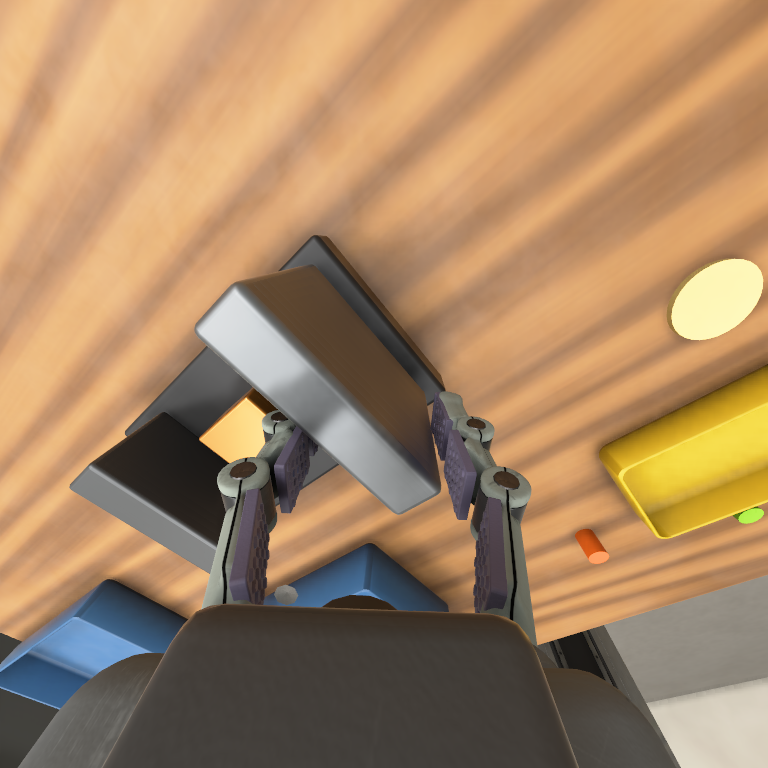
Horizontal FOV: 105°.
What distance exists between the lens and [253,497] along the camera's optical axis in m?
0.083

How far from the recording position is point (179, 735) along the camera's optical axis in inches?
0.75

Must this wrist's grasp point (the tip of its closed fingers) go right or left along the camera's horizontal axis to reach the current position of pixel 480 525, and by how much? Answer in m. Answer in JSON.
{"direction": "right", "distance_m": 0.031}

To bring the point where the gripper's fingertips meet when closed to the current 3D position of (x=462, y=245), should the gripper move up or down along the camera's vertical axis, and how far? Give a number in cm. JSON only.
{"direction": "up", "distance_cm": 10.9}

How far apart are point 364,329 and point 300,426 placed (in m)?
0.079

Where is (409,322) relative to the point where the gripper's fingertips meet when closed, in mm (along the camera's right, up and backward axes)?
(21, 64, -71)

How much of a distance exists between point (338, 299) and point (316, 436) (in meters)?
0.085

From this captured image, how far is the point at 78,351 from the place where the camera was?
0.232 m

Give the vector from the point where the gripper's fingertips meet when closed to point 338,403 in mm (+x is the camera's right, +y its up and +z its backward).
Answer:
(-14, 13, 36)

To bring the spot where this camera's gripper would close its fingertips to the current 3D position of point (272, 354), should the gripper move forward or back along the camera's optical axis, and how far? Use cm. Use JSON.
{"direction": "back", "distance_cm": 4.3}

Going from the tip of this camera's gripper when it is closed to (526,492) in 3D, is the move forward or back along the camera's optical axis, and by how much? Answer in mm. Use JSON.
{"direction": "back", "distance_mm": 52}

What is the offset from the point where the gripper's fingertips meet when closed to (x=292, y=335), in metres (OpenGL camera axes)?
(-0.028, 0.036, 0.043)

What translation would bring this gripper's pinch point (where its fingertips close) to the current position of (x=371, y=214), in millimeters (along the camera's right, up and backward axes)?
(-5, 125, -43)

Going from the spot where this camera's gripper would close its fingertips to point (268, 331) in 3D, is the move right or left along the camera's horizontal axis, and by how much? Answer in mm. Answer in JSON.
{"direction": "left", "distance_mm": 34}

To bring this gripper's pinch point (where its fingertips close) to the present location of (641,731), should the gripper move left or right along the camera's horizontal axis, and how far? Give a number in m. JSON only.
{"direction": "right", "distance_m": 0.033}

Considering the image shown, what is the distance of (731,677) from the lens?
82.95 inches

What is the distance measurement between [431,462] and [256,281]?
0.098 meters

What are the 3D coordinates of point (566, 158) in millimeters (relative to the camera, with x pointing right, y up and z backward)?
(104, 128, -165)

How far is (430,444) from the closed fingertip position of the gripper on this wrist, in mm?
27

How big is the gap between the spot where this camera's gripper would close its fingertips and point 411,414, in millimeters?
18
